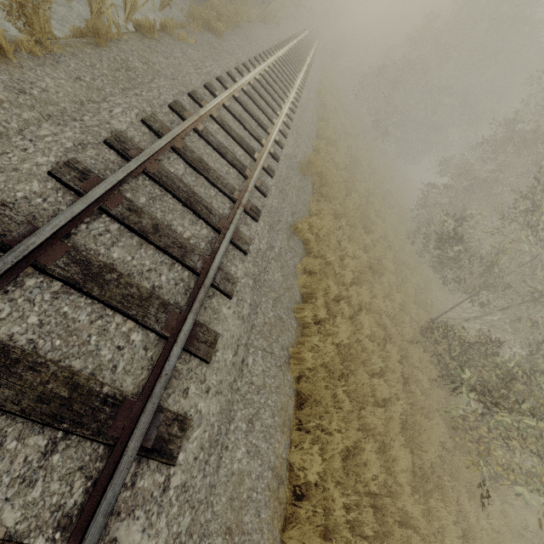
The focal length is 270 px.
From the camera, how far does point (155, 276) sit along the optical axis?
3217 mm

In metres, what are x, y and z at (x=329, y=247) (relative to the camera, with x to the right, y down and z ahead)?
(1.79, -0.76, 8.49)

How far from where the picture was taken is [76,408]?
2.13 meters

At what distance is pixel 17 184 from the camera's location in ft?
8.67

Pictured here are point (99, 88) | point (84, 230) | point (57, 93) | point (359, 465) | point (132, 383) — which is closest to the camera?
point (132, 383)

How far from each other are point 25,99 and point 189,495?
4744 mm

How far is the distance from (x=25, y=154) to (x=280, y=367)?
4.04 meters

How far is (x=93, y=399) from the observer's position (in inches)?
87.6

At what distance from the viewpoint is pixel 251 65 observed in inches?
396

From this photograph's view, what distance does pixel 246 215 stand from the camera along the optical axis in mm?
5164

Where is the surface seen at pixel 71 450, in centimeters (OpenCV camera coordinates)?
(-150, 134, 204)

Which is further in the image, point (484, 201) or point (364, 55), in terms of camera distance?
point (364, 55)

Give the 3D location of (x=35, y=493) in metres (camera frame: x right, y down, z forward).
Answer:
(-1.59, 1.49, 1.83)

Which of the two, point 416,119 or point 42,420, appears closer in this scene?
point 42,420

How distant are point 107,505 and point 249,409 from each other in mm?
1786

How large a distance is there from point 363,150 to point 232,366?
819 inches

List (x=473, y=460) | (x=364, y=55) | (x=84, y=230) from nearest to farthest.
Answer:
(x=84, y=230), (x=473, y=460), (x=364, y=55)

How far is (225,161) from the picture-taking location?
219 inches

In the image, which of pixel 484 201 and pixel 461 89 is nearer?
pixel 484 201

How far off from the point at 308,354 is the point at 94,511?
334 centimetres

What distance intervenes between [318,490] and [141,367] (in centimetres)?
331

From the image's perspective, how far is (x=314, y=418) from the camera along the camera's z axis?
4648mm
